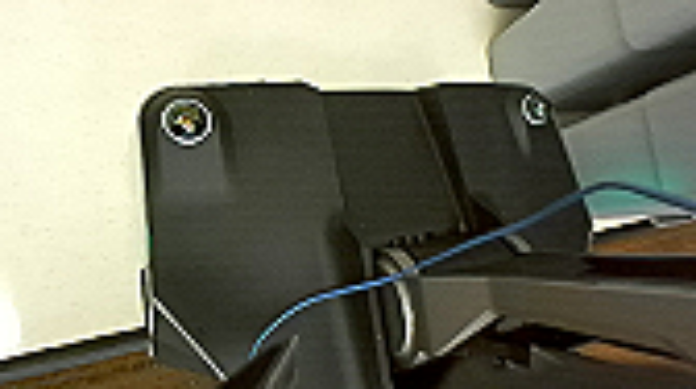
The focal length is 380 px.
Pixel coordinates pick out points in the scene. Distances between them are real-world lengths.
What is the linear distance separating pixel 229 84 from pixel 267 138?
0.084m

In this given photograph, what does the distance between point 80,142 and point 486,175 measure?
26.86 inches

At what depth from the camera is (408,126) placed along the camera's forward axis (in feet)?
1.921

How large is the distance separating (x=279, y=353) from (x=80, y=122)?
72.9 centimetres

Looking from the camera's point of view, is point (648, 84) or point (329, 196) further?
point (648, 84)

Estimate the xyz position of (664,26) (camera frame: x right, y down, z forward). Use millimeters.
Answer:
(518, -276, 617)

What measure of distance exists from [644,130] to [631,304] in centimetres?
57.7

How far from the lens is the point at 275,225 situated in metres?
0.436

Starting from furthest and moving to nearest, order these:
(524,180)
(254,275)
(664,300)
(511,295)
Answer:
(524,180), (254,275), (511,295), (664,300)

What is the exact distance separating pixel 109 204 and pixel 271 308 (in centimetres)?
42.8

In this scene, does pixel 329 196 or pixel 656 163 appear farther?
pixel 656 163

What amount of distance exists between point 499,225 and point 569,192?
0.176m

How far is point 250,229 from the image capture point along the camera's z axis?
427 millimetres

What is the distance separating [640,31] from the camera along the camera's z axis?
64.0 centimetres

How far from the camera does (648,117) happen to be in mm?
629

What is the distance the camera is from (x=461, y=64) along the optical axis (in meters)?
0.963

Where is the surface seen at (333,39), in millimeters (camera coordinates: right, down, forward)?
(-33, -354, 857)

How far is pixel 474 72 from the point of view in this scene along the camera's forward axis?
97.2cm

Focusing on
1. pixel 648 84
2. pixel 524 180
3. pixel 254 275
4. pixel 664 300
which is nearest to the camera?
pixel 664 300

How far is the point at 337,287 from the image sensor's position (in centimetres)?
42.8

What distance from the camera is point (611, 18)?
0.670 meters

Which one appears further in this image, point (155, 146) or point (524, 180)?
point (524, 180)

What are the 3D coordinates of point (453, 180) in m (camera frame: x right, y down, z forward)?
(0.156, -0.022, 0.560)
